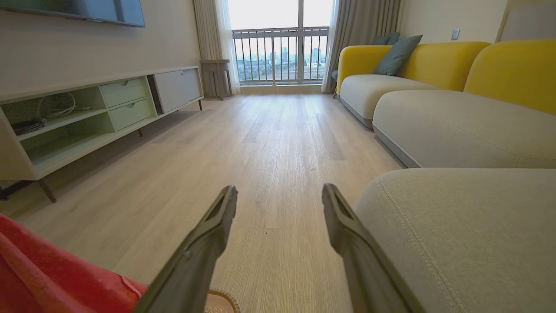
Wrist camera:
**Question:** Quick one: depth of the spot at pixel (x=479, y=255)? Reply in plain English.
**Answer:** From the lens, the spot at pixel (x=479, y=255) is about 0.263 m away.

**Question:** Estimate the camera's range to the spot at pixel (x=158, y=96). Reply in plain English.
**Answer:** The photo places the spot at pixel (x=158, y=96) at a depth of 1.812 m.

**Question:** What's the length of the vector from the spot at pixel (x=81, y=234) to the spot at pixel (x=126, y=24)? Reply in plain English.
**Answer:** Going straight from the spot at pixel (x=81, y=234) to the spot at pixel (x=126, y=24) covers 1.831 m.

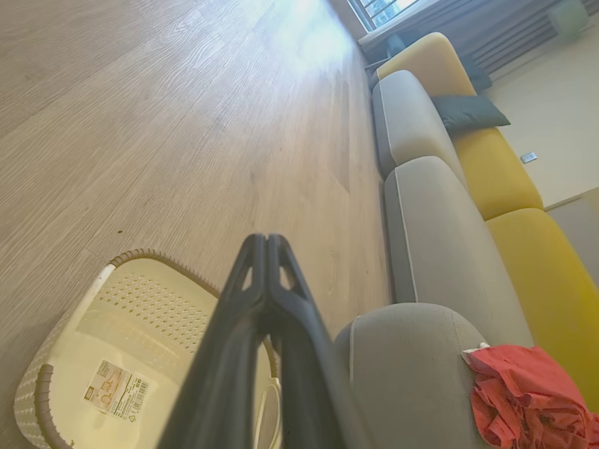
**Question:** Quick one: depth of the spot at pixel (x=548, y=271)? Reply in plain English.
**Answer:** From the lens, the spot at pixel (x=548, y=271) is about 1.770 m away.

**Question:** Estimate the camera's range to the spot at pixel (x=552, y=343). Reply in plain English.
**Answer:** The photo places the spot at pixel (x=552, y=343) at a depth of 1.560 m.

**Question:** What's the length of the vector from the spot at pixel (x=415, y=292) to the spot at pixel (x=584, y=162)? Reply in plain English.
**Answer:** Going straight from the spot at pixel (x=415, y=292) to the spot at pixel (x=584, y=162) covers 1.990 m.

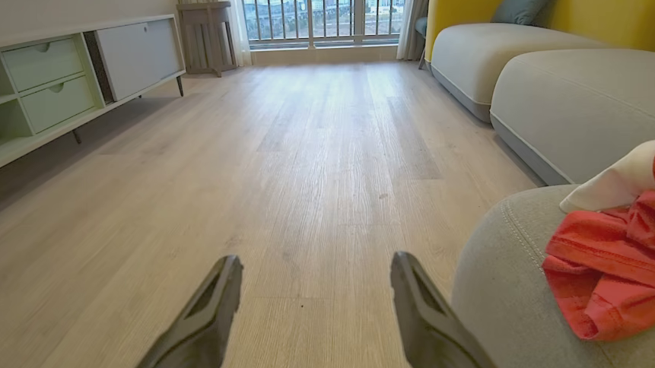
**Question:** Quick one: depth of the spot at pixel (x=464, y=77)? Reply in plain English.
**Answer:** From the lens, the spot at pixel (x=464, y=77) is about 2.005 m away.

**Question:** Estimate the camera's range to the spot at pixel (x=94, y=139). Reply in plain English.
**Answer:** The photo places the spot at pixel (x=94, y=139) at a depth of 1.943 m.

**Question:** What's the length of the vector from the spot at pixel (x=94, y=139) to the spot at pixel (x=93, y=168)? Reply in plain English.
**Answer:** Going straight from the spot at pixel (x=94, y=139) to the spot at pixel (x=93, y=168) covers 0.451 m.

